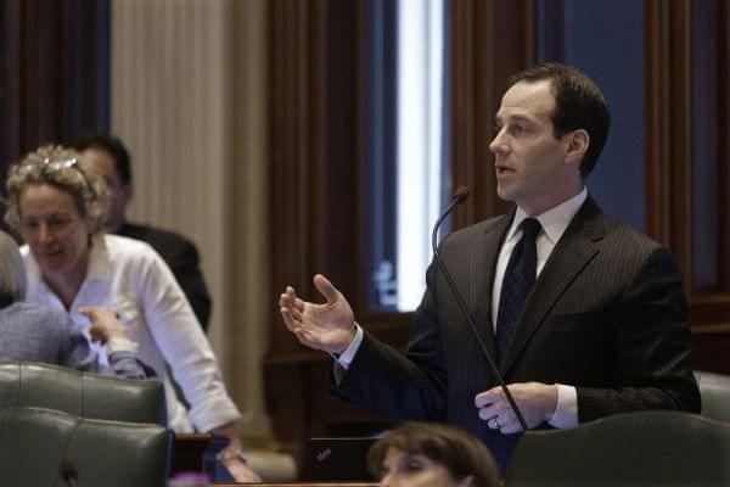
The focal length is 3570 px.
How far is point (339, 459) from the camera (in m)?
7.434
